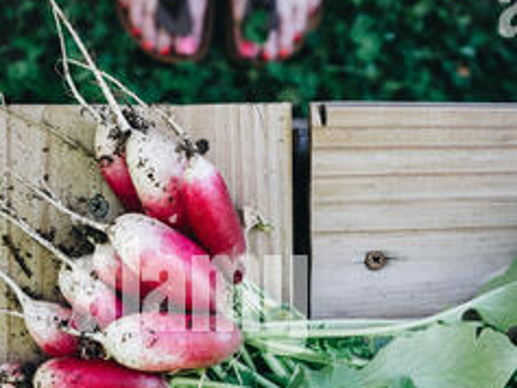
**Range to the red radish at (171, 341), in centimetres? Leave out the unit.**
56.9

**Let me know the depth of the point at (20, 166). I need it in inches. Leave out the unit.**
24.5

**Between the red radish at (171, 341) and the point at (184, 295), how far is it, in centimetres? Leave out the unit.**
2.2

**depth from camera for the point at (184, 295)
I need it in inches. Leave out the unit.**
22.8

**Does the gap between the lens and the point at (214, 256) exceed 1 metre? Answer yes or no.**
no

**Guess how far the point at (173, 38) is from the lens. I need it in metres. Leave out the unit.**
0.765

